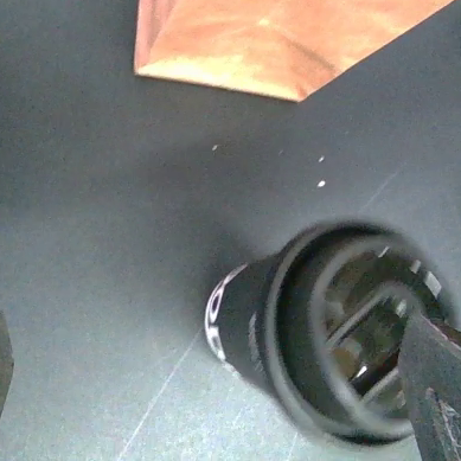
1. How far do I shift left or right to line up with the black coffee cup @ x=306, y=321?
Right: 3.5 cm.
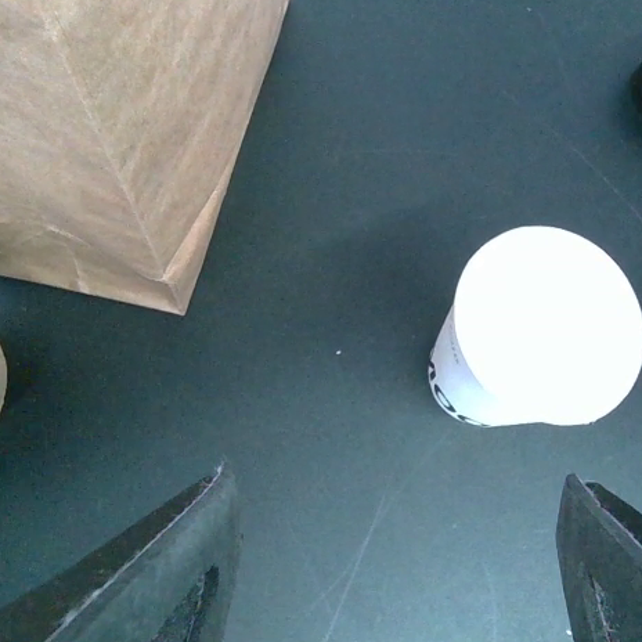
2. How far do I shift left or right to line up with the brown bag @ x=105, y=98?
Left: 8.6 cm.
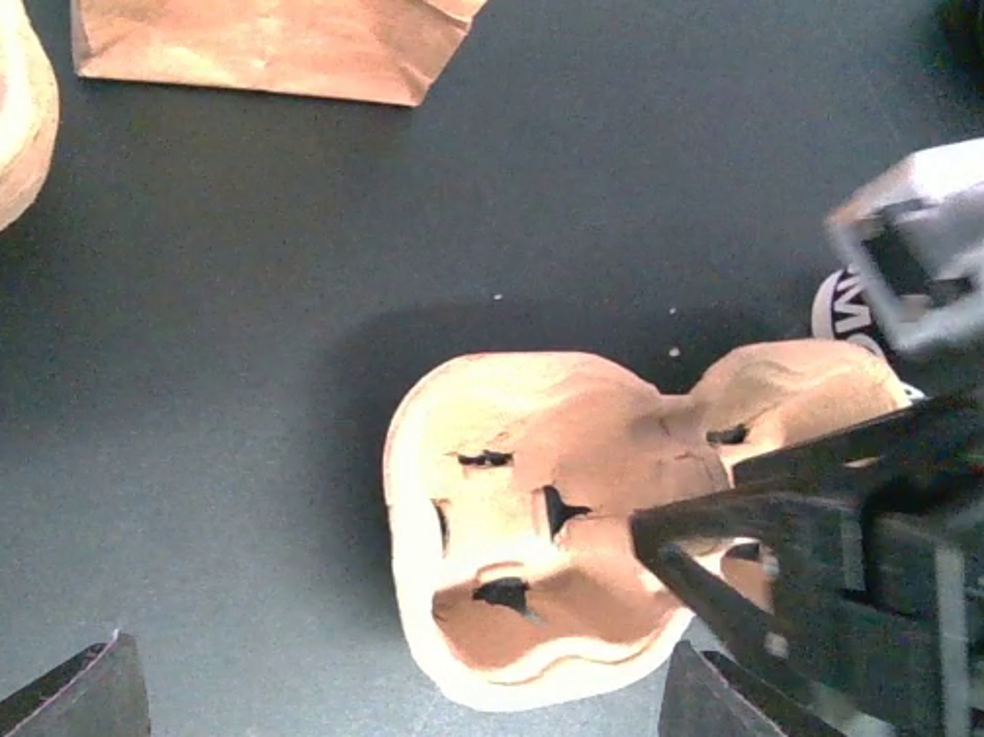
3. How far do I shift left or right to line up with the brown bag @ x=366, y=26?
Left: 1.4 cm.
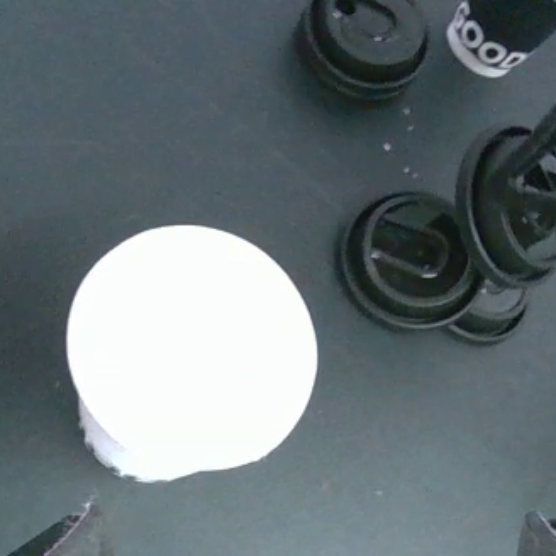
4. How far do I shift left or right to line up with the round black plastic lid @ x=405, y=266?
Right: 5.0 cm.
